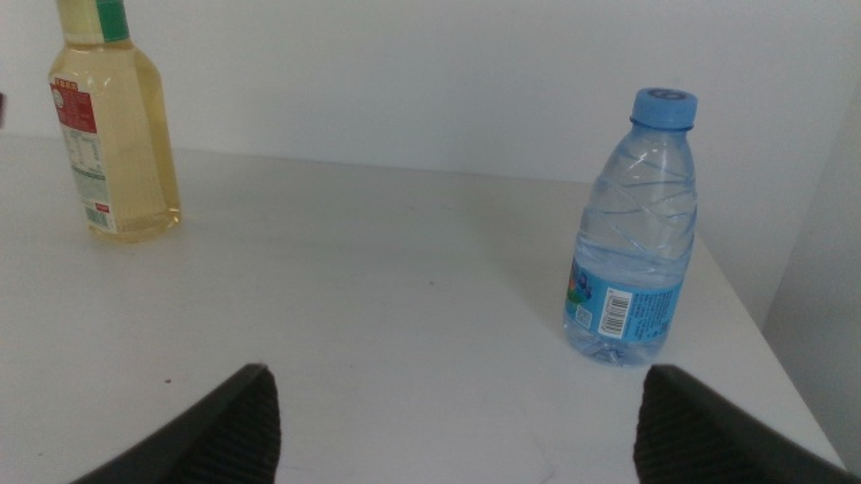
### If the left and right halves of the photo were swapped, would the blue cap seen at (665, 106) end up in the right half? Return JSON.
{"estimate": "no"}

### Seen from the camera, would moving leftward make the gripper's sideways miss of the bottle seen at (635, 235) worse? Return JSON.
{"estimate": "yes"}

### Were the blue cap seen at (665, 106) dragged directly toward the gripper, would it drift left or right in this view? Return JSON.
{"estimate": "left"}

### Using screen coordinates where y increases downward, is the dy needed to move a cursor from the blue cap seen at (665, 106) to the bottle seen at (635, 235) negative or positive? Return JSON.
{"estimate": "positive"}

